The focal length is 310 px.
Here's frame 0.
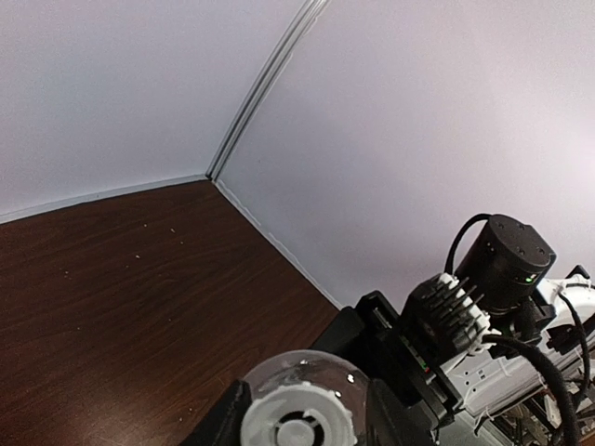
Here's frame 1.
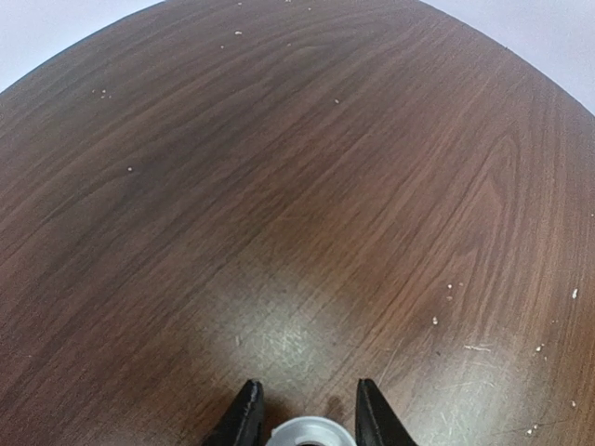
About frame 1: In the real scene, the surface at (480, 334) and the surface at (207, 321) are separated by 14 centimetres, point to point.
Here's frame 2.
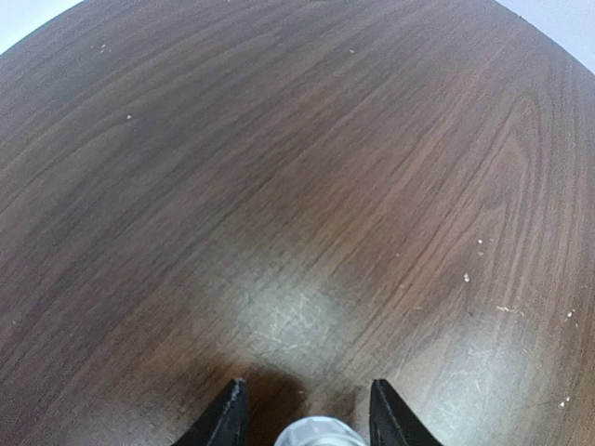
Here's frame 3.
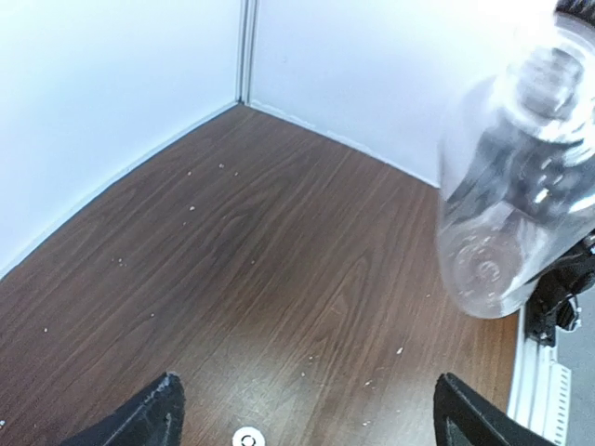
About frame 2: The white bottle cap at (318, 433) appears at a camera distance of 9 centimetres.
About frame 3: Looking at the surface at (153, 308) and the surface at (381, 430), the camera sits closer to the surface at (381, 430).
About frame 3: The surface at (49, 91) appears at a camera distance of 30 centimetres.
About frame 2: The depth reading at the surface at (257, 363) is 11 centimetres.
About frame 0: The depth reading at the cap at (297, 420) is 9 centimetres.
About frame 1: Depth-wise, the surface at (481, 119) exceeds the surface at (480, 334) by 9 centimetres.
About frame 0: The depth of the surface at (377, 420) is 8 centimetres.
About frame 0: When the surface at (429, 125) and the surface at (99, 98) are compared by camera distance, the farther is the surface at (429, 125).
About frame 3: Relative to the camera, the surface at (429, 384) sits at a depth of 33 centimetres.
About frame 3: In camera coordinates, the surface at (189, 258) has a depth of 40 centimetres.
